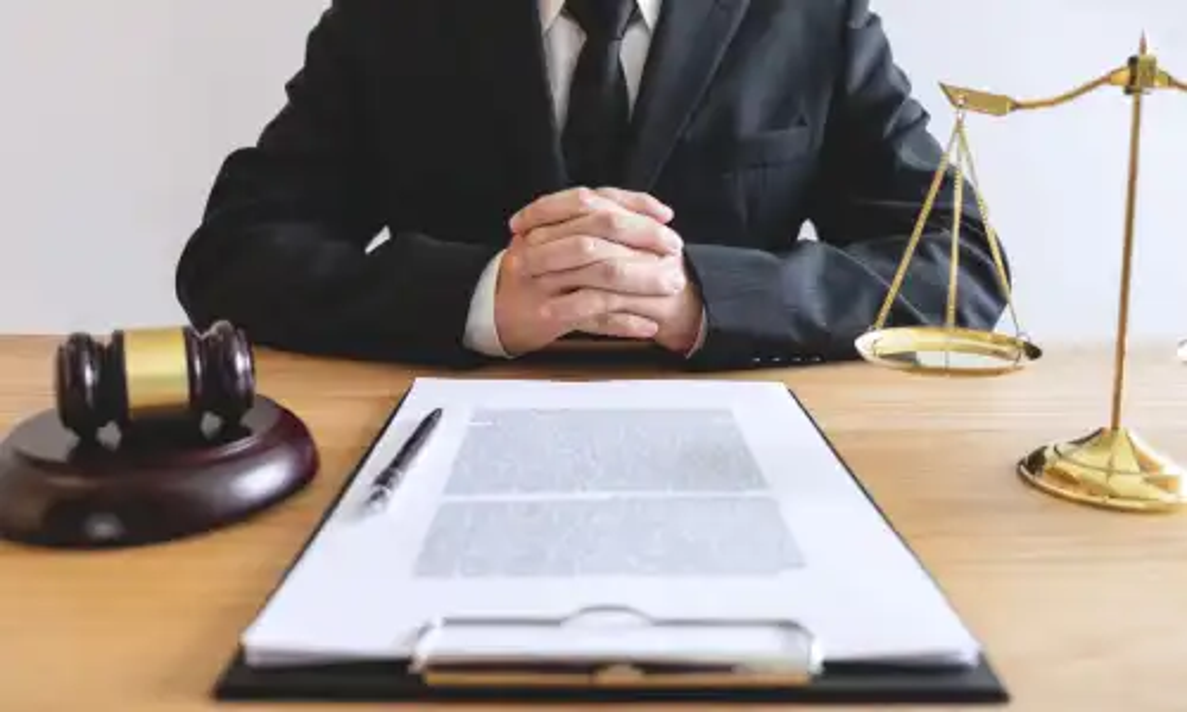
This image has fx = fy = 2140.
Judging by eye, the surface at [839, 174] is 136.4cm from the camera.
Of the black pen seen at [402, 461] and the clipboard seen at [613, 675], the lower depth value goes to the clipboard.
The distance from the camera to the clipboard metal clip seen at [611, 651] is 67.8cm.
The scale pan seen at [946, 350] has a depth from the camera of 92.2cm.
